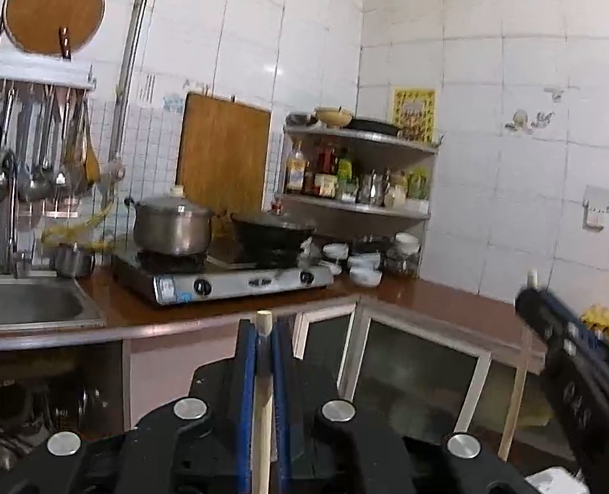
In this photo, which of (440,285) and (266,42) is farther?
(440,285)

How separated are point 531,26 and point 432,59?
1.881 ft

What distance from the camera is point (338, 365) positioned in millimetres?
1538

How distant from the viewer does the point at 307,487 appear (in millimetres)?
67

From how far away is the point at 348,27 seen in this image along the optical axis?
206.7cm

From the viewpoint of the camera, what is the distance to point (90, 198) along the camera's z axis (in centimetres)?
124.8

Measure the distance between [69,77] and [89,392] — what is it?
1012 millimetres

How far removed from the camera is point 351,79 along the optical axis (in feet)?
7.073

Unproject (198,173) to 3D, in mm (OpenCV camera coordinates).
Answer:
(-421, -292, 1556)

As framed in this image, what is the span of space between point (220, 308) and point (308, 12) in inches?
62.35

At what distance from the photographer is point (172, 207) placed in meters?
1.115

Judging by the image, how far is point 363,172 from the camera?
6.492ft

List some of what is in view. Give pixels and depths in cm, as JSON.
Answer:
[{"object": "wall rack", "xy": [25, 71], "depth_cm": 94.1}, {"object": "gas stove", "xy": [224, 278], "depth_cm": 114.3}, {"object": "kitchen counter", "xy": [237, 307], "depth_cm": 114.9}, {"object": "sink", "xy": [2, 304], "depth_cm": 81.0}]

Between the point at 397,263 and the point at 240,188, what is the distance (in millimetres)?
820

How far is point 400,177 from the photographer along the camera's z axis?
73.94 inches

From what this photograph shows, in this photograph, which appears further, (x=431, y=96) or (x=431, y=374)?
(x=431, y=96)

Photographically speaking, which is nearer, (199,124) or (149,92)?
(149,92)

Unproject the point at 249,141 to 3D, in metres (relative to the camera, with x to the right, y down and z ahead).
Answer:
(-0.233, -0.458, 1.709)
